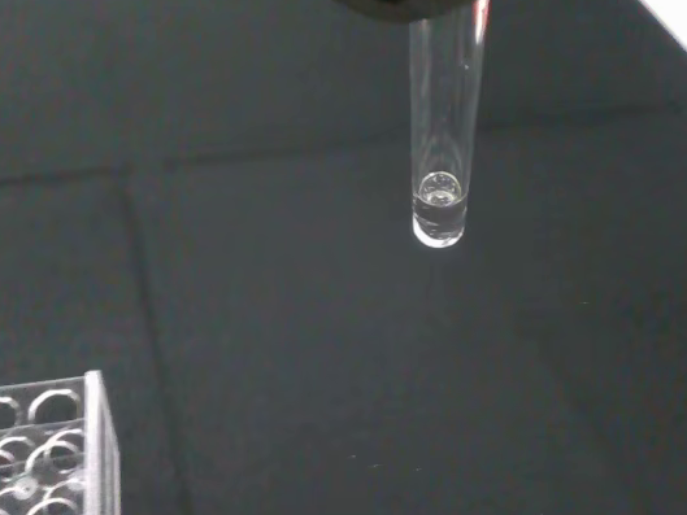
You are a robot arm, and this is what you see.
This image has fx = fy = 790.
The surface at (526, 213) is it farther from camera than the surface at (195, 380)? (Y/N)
Y.
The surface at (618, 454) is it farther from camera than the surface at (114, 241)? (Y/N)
N.
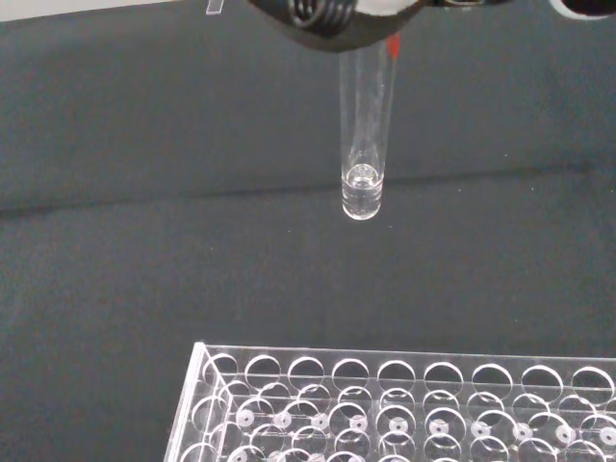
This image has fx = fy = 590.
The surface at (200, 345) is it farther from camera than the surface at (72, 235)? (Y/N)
N.
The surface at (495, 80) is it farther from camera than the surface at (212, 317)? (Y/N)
Y.
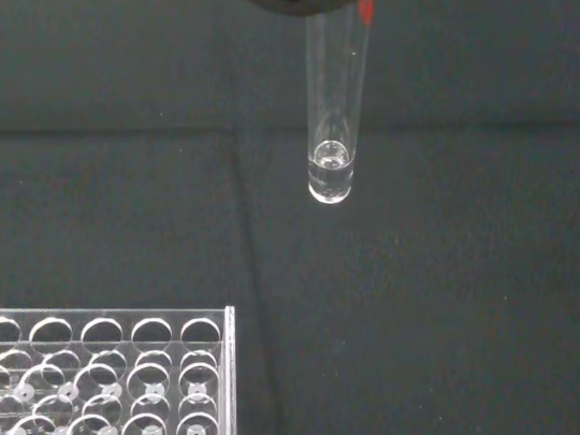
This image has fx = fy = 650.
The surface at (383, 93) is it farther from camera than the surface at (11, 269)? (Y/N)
Y.
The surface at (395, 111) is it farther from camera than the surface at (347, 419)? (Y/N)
Y.
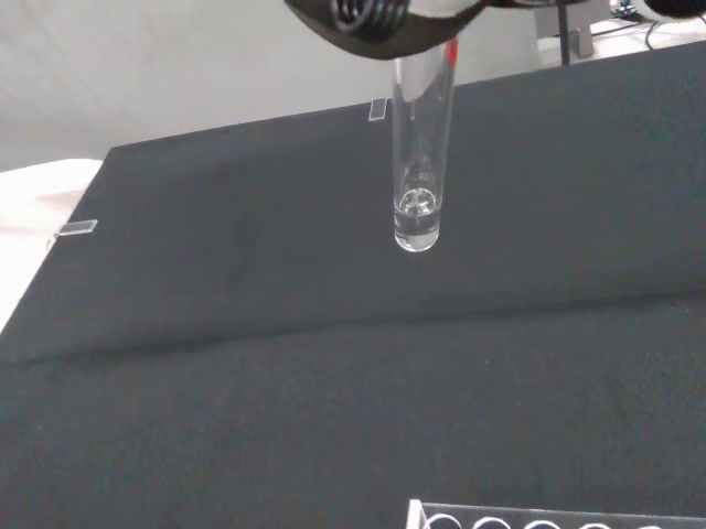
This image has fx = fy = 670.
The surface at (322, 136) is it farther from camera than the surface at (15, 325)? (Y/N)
Y.
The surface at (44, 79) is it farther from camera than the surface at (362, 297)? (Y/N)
Y.
